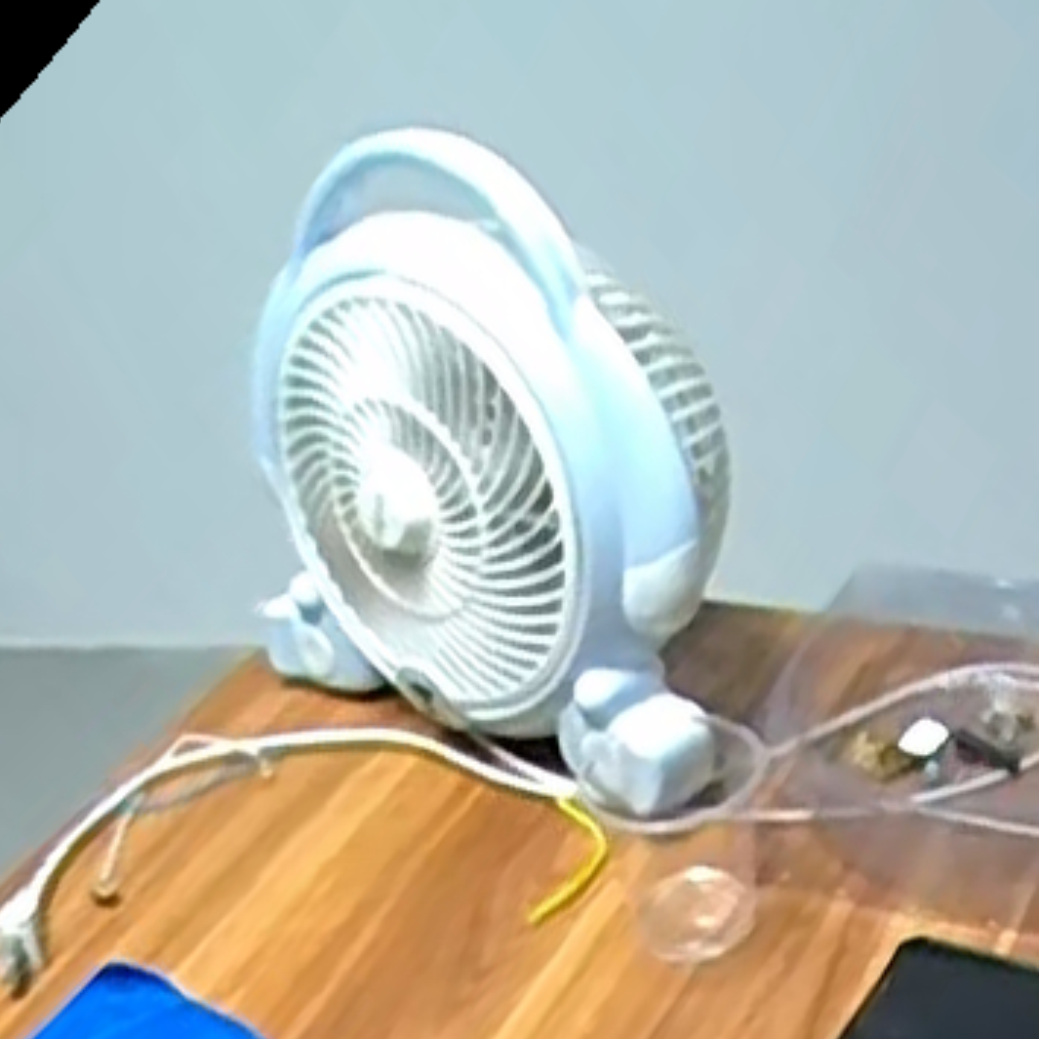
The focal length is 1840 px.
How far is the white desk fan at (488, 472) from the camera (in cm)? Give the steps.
Edges: (484, 146), (484, 733)
True span ≈ 25.6 cm
Span in pixels = 733 − 146 = 587 px
Distance = focal length × true span / span in pixels = 1840 × 25.6 / 587 = 80.2 cm
